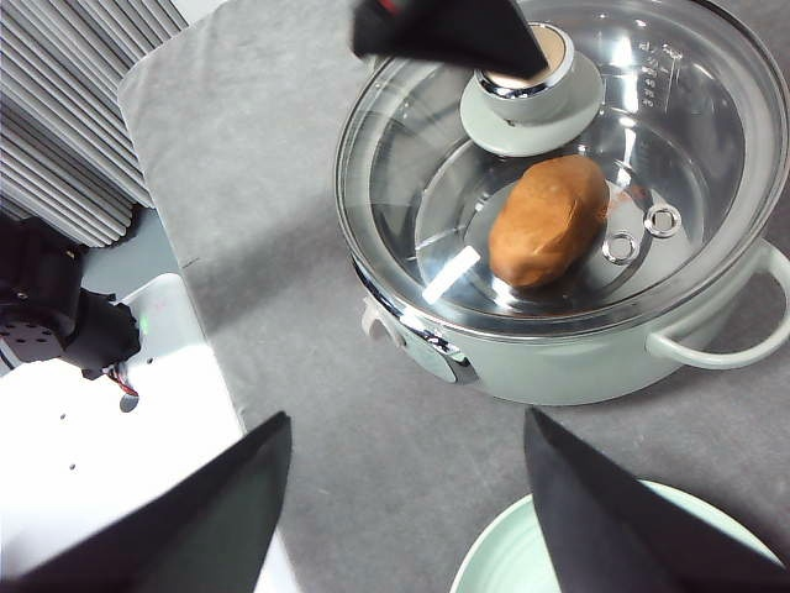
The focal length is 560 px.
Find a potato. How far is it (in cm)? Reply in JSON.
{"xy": [548, 220], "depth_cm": 32.7}
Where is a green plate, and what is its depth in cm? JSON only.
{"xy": [493, 556], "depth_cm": 34.2}
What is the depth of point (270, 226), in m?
0.524
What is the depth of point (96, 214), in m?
1.600
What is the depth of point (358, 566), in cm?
37.7
